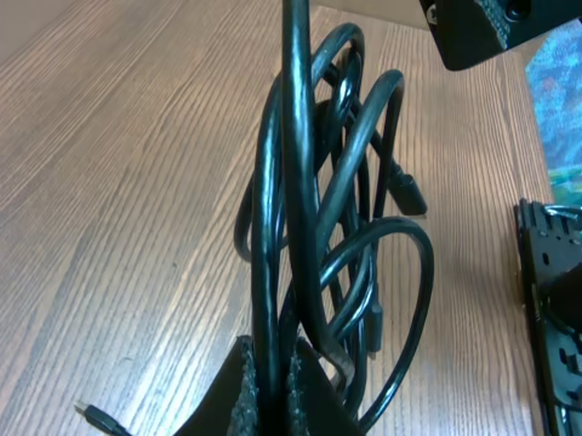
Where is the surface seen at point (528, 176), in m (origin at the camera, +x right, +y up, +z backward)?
(0.334, 0.059, -0.562)

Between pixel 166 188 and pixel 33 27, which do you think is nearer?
pixel 166 188

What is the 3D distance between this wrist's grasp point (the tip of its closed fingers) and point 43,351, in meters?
0.34

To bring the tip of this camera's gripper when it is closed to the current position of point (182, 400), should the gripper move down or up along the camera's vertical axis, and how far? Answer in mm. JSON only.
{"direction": "down", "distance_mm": 125}

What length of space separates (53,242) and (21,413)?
166 millimetres

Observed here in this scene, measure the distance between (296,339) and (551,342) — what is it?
40.0 centimetres

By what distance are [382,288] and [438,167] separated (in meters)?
0.21

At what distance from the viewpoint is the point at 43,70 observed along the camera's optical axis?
1.835 feet

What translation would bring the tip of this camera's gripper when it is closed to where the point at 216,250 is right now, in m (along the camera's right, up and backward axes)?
(-0.078, -0.001, -0.333)

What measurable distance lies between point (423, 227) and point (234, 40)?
442 mm

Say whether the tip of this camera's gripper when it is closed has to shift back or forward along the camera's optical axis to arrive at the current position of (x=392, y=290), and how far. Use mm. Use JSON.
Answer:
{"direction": "forward", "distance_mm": 334}

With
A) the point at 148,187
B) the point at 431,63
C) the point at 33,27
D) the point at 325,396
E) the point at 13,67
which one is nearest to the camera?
the point at 325,396

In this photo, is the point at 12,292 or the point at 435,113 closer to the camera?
the point at 12,292

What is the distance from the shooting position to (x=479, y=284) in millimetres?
448

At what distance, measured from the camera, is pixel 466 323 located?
0.42 metres

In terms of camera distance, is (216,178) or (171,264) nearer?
(171,264)

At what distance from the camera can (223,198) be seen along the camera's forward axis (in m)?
0.47

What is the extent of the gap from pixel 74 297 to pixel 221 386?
0.37 m

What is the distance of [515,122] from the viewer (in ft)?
2.06

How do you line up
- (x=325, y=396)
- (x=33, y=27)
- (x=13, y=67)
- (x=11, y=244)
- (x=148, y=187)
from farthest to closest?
1. (x=33, y=27)
2. (x=13, y=67)
3. (x=148, y=187)
4. (x=11, y=244)
5. (x=325, y=396)

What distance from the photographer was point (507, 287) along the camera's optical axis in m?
0.45

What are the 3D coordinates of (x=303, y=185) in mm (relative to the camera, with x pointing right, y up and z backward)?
(3, 7, -82)

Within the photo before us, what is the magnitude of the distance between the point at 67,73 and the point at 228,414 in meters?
0.64

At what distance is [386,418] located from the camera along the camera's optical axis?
13.91 inches

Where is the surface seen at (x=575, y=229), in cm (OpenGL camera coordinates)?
(34.1, -1.4, -47.8)

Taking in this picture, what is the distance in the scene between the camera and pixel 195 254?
1.384 ft

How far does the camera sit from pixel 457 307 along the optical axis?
1.402 feet
